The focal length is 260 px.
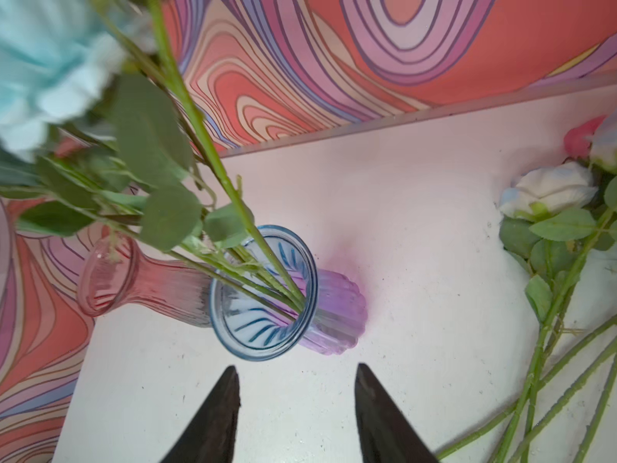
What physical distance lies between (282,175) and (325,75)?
7.26 inches

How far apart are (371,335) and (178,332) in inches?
14.50

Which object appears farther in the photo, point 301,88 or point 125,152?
point 301,88

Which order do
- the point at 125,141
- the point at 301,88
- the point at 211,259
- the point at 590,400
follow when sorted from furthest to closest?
the point at 301,88 > the point at 590,400 > the point at 211,259 > the point at 125,141

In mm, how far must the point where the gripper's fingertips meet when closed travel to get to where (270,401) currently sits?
354

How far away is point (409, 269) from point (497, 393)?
156mm

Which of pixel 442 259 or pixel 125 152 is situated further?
pixel 442 259

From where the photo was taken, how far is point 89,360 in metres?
0.561

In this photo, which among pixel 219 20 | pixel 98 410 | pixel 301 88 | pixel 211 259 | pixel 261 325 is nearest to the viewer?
pixel 211 259

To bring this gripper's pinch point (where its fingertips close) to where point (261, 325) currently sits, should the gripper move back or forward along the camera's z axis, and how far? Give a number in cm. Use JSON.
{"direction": "forward", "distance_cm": 13.0}

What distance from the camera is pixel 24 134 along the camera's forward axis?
83 mm

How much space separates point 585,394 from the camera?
0.284 m

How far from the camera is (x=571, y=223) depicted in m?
0.289

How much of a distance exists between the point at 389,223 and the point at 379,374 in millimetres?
202

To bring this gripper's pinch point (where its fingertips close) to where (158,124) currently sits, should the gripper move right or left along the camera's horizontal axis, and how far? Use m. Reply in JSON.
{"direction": "left", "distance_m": 0.059}

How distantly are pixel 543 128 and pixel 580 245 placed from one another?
17.3cm

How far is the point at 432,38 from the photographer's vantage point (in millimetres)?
372

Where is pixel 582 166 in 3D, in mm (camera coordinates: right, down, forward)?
(291, -65, 297)

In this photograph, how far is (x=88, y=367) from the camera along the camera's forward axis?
21.86 inches

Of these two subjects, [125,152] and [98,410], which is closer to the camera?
[125,152]

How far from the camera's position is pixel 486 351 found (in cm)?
32.0

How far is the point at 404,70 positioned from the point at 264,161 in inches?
11.77

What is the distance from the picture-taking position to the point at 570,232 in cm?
29.0

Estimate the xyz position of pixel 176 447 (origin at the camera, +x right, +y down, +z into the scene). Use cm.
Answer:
(-3.2, 4.8, 6.0)

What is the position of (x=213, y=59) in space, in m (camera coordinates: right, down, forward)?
(-0.163, -0.275, 0.432)

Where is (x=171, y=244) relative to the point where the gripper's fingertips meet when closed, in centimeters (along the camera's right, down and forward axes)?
(-6.3, -4.4, 3.4)

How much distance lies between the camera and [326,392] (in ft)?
1.200
